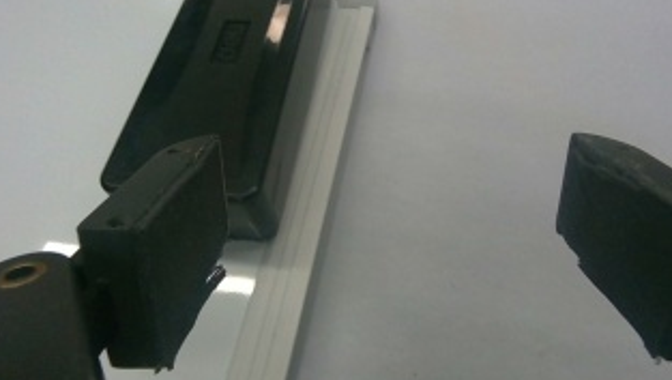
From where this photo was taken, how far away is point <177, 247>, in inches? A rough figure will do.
3
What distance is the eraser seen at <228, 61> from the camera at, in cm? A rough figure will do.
16
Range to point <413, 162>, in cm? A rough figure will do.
18
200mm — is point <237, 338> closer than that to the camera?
Yes.
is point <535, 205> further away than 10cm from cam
Yes.
